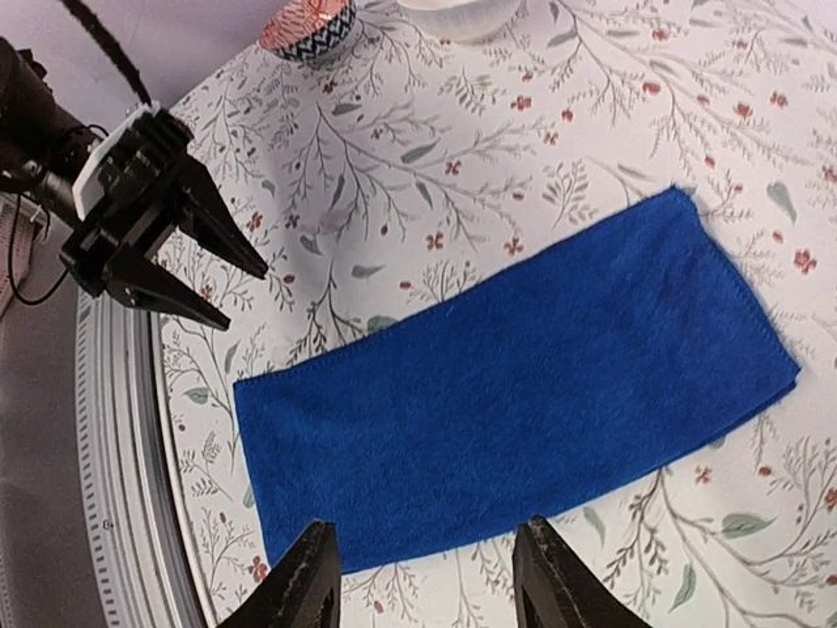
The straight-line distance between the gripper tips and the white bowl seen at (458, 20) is thirty-six centimetres.
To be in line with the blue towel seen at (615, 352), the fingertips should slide eleven centimetres to the right.
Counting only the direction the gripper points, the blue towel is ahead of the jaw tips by fourteen centimetres.
